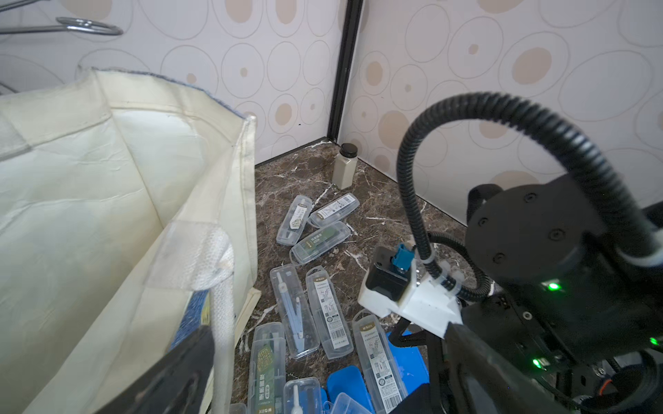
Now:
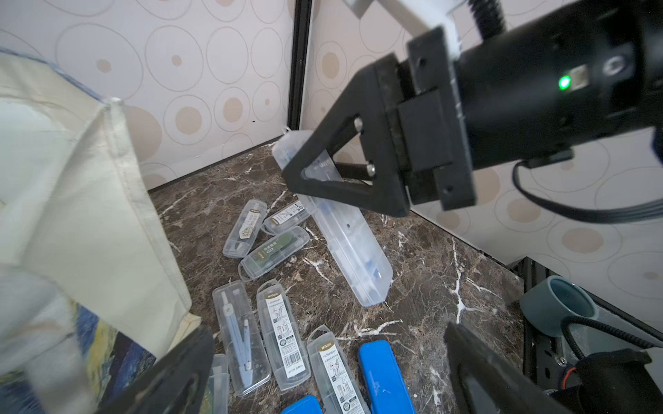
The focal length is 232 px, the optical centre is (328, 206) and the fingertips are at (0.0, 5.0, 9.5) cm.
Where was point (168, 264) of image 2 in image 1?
[252, 241]
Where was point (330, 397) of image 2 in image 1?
[368, 372]
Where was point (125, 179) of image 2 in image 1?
[243, 173]
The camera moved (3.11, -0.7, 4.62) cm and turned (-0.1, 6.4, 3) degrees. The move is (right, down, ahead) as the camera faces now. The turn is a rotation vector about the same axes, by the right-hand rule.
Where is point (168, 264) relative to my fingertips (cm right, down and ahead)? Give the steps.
Same point in image 1: (252, 241)
Lens distortion: small
Corrected for the turn = (252, 241) rotated by (0.1, -6.4, -3) degrees = (224, 247)
Disparity in x = 224 - 168 = 56 px
Pixels from centre = 224 - 328 = -104 px
Depth = (focal length · move right - pixels from centre · move ahead) / disparity = (232 · 3.11 - (-104) · 4.62) / 56 = (721.52 - (-480.48)) / 56 = 1202 / 56 = 21.5 cm
Right of the camera ≈ -14.9 cm
Down from the camera ≈ 5.0 cm
From the fingertips = (right, down, depth) - fingertips = (-14.9, 5.0, 21.5) - (0.0, 5.0, 9.5) = (-14.9, 0.0, 12.0) cm
Between the fingers? no
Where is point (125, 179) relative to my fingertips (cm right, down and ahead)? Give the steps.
Same point in image 1: (243, 173)
Lens distortion: small
Corrected for the turn = (243, 173) rotated by (0.1, -6.4, -3) degrees = (210, 176)
Disparity in x = 210 - 125 = 85 px
Pixels from centre = 210 - 328 = -118 px
Depth = (focal length · move right - pixels from centre · move ahead) / disparity = (232 · 3.11 - (-118) · 4.62) / 85 = (721.52 - (-545.16)) / 85 = 1266.68 / 85 = 14.9 cm
Right of the camera = (x - centre x) · depth / focal length = (125 - 328) · 14.9 / 232 = -13.0 cm
Down from the camera = (y - centre y) · depth / focal length = (179 - 206) · 14.9 / 232 = -1.7 cm
From the fingertips = (right, down, depth) - fingertips = (-13.0, -1.7, 14.9) - (0.0, 5.0, 9.5) = (-13.0, -6.7, 5.4) cm
Between the fingers? no
